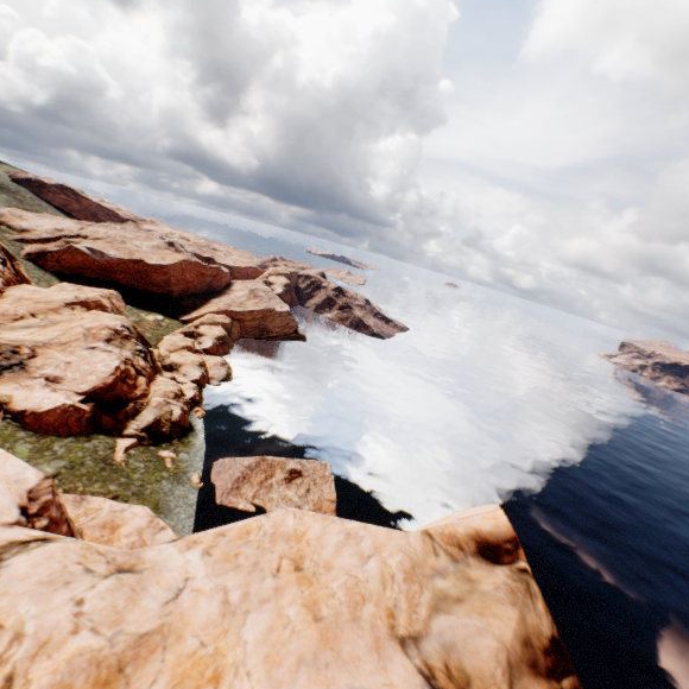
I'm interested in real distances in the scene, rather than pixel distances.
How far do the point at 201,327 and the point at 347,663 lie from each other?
6737 centimetres

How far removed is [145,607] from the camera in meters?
7.79

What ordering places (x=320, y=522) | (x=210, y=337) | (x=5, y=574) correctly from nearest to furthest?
(x=5, y=574), (x=320, y=522), (x=210, y=337)

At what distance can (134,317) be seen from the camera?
65.9 meters

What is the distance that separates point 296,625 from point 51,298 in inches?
2366

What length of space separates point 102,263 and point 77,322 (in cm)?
2914

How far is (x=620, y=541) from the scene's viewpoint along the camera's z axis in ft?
162

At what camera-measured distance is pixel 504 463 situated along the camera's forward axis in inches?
2365

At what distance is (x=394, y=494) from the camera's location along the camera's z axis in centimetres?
4544

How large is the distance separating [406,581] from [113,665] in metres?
7.17

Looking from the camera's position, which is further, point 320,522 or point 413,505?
point 413,505

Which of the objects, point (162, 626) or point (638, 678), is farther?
point (638, 678)

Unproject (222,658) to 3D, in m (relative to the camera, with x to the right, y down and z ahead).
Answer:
(-2.41, 6.22, 7.45)

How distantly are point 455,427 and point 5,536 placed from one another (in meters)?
66.4

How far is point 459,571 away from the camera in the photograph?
1162cm

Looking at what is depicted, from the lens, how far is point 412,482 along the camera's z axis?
4865cm

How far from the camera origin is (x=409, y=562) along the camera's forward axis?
1113 centimetres

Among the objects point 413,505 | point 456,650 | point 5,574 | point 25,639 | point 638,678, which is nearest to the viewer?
point 25,639

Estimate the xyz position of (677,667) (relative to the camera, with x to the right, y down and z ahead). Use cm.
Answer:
(2951, 2866, 3383)

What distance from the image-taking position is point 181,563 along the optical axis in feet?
30.9

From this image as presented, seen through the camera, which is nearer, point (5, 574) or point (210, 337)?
point (5, 574)

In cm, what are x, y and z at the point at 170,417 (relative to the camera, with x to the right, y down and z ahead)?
(-1954, 828, 4239)

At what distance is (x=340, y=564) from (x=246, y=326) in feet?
235
